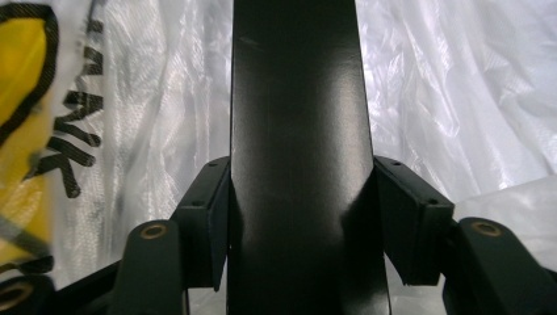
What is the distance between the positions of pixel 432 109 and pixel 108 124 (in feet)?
0.57

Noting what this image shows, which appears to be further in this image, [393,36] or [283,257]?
[393,36]

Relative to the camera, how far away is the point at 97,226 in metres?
0.12

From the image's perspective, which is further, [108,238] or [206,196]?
[108,238]

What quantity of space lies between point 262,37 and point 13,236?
0.366 ft

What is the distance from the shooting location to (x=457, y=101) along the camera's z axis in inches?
6.59

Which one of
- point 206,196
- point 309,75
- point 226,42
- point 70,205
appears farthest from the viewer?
point 226,42

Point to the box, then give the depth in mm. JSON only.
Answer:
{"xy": [296, 118], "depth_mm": 85}

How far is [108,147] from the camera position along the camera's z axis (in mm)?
131

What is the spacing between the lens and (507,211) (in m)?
0.17

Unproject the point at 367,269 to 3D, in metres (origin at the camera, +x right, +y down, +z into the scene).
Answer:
(0.024, 0.030, 0.076)

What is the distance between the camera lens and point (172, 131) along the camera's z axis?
143mm

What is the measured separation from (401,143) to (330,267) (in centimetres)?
11.6

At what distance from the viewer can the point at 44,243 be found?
109mm

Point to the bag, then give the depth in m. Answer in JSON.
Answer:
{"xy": [453, 99], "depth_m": 0.168}

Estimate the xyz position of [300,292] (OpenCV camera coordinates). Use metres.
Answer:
(0.006, 0.034, 0.073)

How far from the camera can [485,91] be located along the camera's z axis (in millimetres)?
165

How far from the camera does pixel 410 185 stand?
0.07m

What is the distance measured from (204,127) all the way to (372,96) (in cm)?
10.1
